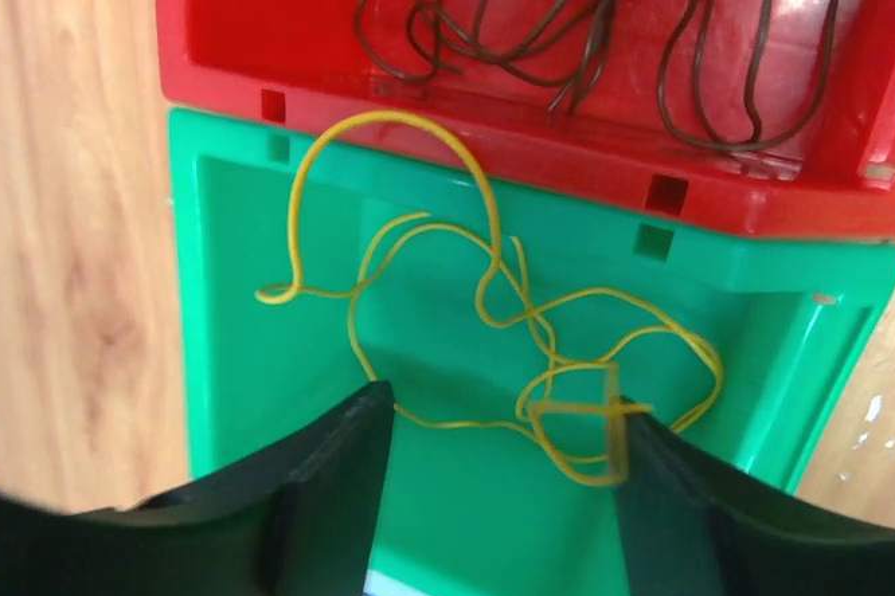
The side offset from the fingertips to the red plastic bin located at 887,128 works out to 0.08 meters right.
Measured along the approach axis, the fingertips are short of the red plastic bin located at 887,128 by 0.03 meters.
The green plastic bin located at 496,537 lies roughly 0.05 meters from the fingertips.
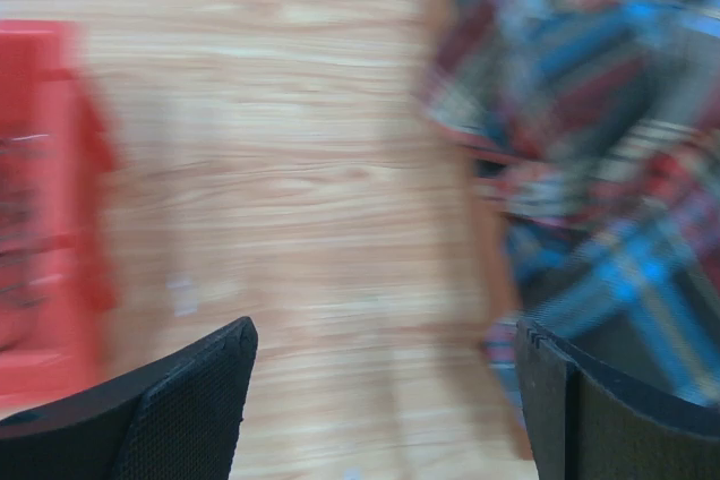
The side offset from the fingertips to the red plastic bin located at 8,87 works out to 0.21 meters left.
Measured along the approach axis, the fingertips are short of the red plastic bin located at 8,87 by 0.16 meters.
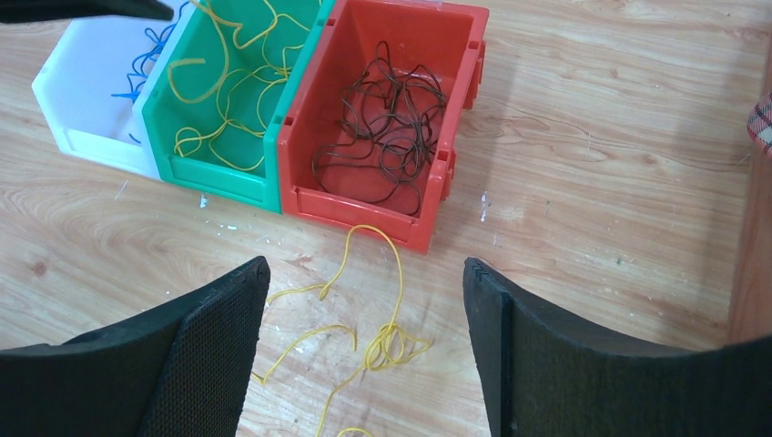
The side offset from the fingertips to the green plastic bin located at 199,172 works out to 0.15 meters left.
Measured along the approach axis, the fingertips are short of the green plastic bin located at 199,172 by 0.15 meters.
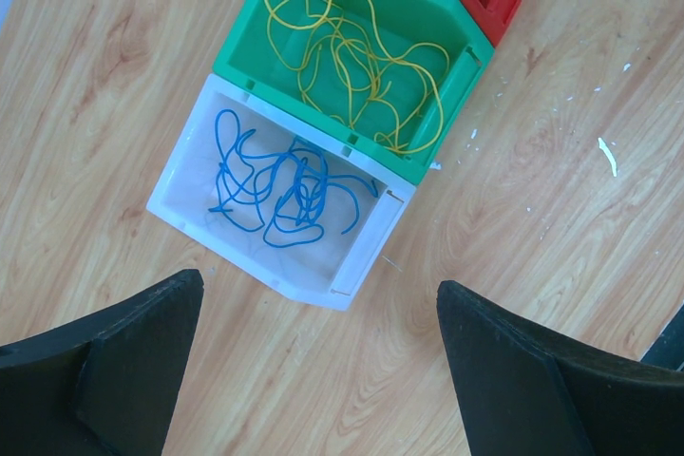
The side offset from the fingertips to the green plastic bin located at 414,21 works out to 0.07 meters right.
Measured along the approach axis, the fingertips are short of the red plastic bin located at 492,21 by 0.23 meters.
